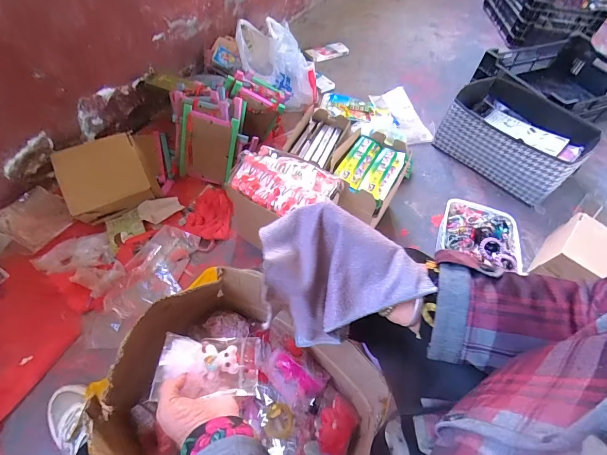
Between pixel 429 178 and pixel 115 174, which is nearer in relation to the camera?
pixel 115 174

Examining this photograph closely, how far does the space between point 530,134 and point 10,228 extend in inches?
64.16

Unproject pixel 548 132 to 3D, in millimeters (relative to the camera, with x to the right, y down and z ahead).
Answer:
(877, -338, 1195)

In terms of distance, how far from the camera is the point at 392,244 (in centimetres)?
35.3

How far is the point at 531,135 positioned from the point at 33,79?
1.55 metres

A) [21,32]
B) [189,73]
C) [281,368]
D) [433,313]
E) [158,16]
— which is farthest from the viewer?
[189,73]

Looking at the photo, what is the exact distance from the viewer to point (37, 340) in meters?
0.74

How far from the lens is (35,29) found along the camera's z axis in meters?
0.83

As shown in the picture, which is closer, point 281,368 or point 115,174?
point 281,368

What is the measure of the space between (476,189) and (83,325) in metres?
1.21

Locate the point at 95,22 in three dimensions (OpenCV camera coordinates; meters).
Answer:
(-0.577, -0.568, 0.933)

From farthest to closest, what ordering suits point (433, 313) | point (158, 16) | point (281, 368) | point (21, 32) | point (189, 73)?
point (189, 73) → point (158, 16) → point (21, 32) → point (281, 368) → point (433, 313)

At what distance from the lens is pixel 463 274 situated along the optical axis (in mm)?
343

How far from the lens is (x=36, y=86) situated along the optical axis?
89.3cm

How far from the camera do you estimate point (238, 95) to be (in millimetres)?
983

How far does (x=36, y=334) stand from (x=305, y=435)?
2.045 feet

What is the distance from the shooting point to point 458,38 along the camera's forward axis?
1855 millimetres

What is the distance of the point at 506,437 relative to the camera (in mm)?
204

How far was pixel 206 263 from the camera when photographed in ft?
2.89

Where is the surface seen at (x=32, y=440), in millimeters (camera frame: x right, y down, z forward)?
(-509, 400, 637)

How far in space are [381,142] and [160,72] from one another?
0.81m

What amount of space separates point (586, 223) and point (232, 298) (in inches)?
37.06

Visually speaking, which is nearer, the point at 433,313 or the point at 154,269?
the point at 433,313
